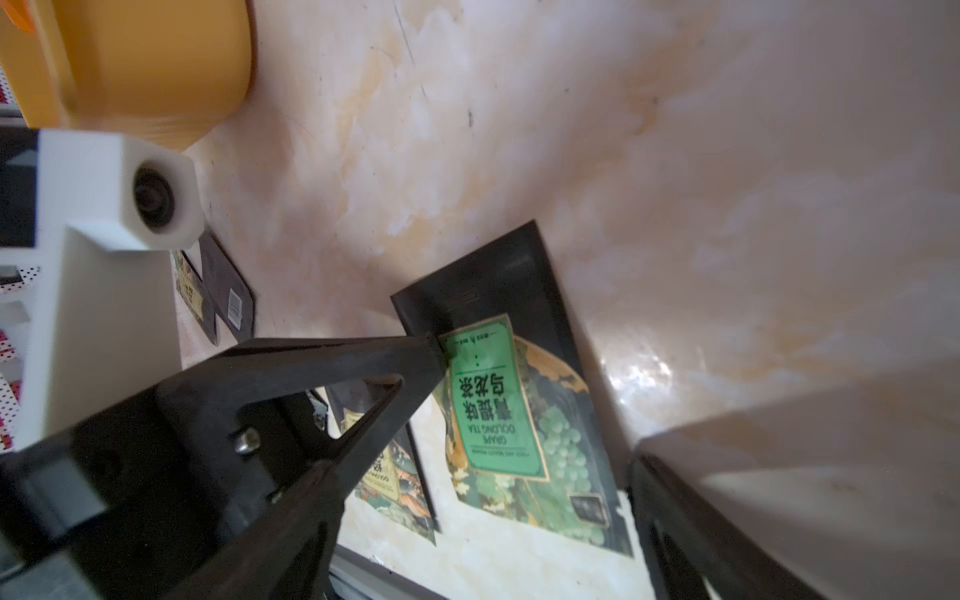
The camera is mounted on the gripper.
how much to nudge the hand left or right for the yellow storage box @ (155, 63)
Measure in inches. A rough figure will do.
Around 5 inches left.

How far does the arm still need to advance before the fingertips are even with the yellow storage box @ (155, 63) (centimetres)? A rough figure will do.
9 centimetres.

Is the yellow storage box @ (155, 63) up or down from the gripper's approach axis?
It's up in the gripper's frame.

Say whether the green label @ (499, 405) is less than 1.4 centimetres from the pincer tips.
nope

